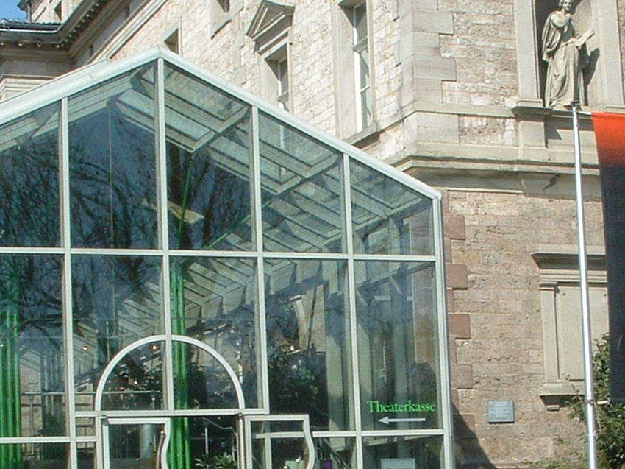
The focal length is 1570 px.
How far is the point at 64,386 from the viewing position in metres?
17.9

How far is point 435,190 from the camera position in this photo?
2116 centimetres

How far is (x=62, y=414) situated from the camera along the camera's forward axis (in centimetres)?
1782

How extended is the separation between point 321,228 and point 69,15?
28.8m

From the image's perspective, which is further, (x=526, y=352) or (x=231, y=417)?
(x=526, y=352)

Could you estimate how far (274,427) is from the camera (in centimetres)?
1875

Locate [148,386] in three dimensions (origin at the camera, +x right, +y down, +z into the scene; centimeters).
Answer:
(-192, 177, 1836)

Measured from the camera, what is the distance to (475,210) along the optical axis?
76.5 feet

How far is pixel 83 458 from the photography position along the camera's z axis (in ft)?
58.6

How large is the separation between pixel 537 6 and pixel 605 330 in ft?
17.2

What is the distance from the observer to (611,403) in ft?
69.7

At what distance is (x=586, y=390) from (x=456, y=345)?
10.8ft

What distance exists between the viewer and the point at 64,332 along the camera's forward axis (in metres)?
18.1

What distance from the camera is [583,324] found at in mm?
20079

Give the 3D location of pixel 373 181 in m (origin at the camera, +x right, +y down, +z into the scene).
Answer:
(0.77, -0.66, 19.94)

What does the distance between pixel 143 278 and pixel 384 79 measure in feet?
24.5

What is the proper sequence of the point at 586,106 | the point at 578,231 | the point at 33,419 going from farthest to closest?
1. the point at 586,106
2. the point at 578,231
3. the point at 33,419

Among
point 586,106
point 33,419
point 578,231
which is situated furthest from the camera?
point 586,106

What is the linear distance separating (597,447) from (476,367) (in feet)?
8.25

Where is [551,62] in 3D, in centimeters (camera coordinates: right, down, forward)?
(369, -264, 2439)

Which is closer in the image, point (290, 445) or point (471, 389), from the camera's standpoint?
point (290, 445)

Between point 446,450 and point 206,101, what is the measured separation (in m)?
5.17

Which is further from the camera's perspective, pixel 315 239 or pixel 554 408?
pixel 554 408
